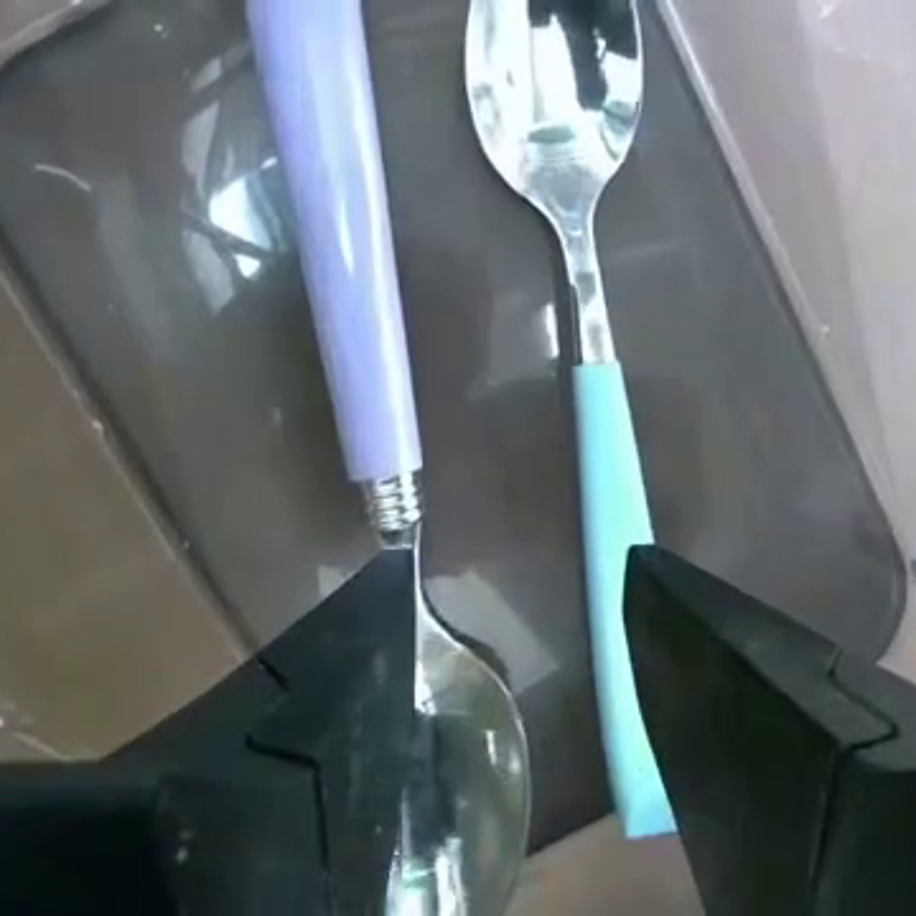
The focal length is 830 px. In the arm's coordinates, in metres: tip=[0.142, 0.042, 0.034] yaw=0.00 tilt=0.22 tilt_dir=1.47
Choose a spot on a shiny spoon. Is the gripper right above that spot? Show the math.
Shiny spoon: at (550, 49)
Spot straight below the gripper: (511, 517)
Offset right in the picture ≈ 0.006 m
Offset up in the picture ≈ 0.083 m
Picture right, in the arm's axes = (cos(yaw), sin(yaw)) = (cos(0.00), sin(0.00)) = (1.000, 0.000)
Picture up, in the arm's axes = (-sin(yaw), cos(yaw)) = (0.000, 1.000)
Move = offset right * picture right + offset up * picture up = 0.006 * (1.000, 0.000) + 0.083 * (0.000, 1.000) = (0.006, 0.083) m
Goal = tip + move = (0.142, 0.042) + (0.006, 0.083) = (0.148, 0.125) m
Distance to move = sqrt(0.006^2 + 0.083^2) = 0.083 m
Lined up (within 0.02 m)? 0.083 >= 0.02, so no
